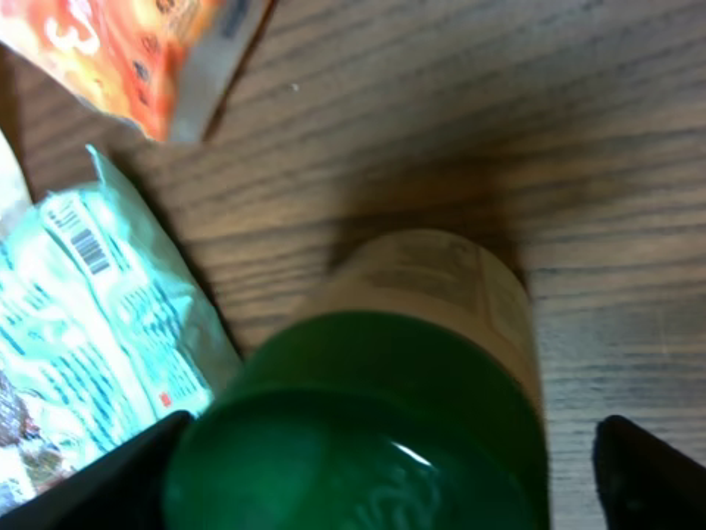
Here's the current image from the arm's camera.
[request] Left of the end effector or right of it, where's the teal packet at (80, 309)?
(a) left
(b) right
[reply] a
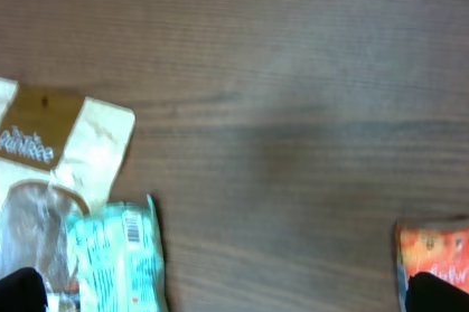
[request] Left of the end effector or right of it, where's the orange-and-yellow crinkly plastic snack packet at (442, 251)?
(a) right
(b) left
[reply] a
